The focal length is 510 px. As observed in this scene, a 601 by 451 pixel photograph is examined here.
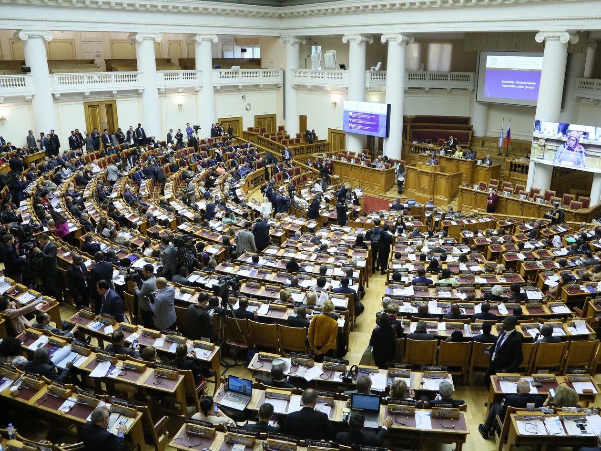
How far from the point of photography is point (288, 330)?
26.6ft

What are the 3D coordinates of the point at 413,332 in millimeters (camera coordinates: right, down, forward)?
(1791, 1695, 7935)

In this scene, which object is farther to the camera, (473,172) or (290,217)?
(473,172)

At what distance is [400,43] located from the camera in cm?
2432

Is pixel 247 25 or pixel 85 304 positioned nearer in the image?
pixel 85 304

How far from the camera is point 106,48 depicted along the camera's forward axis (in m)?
29.2

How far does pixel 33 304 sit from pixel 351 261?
6231 mm

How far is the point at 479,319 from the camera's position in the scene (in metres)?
8.36

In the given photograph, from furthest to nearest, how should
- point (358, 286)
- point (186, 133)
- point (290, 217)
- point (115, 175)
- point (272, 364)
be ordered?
point (186, 133), point (115, 175), point (290, 217), point (358, 286), point (272, 364)

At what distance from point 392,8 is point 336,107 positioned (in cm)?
679

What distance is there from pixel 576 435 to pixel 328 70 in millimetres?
25342

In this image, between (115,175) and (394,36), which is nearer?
(115,175)

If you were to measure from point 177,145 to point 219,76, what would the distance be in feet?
19.3

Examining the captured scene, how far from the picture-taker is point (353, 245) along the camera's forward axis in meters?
13.1

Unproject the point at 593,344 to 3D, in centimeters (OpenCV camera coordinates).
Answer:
(443, 181, 744)

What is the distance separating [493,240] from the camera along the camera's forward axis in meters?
13.7

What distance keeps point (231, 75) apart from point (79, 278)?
21862 mm

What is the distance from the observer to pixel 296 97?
3141 cm

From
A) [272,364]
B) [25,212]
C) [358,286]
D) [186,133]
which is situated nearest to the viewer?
[272,364]

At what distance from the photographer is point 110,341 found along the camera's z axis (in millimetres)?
8020

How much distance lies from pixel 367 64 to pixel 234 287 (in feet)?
77.0

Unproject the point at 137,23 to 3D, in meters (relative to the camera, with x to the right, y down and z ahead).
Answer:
(-7.76, -9.69, 24.66)

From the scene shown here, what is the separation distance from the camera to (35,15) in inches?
851
